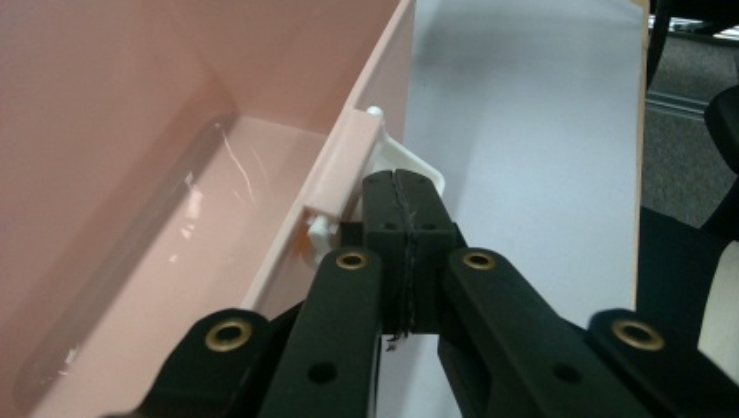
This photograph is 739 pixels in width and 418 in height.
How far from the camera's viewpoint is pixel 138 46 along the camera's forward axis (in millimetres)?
209

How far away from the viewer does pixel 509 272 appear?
0.243 feet

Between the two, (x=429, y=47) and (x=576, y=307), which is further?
(x=429, y=47)

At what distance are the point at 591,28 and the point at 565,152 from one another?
14.4cm

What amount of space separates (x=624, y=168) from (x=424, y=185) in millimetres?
210

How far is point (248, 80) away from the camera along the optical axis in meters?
0.245

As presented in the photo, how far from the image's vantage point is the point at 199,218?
23.4cm

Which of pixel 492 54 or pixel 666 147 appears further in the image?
pixel 666 147

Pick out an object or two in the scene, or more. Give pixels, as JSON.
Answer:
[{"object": "white latch", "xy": [410, 161]}]

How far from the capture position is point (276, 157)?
0.845 feet

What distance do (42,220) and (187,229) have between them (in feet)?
0.222

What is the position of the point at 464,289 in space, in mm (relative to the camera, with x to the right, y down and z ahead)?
(17, 15, 69)

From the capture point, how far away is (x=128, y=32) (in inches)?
7.94

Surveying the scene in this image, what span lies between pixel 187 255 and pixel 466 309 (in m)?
0.198

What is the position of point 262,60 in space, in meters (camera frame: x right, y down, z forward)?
(-0.065, -0.090, 0.227)

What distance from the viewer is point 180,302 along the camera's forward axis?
20.7 cm

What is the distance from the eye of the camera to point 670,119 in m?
1.079

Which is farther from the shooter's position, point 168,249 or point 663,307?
point 663,307
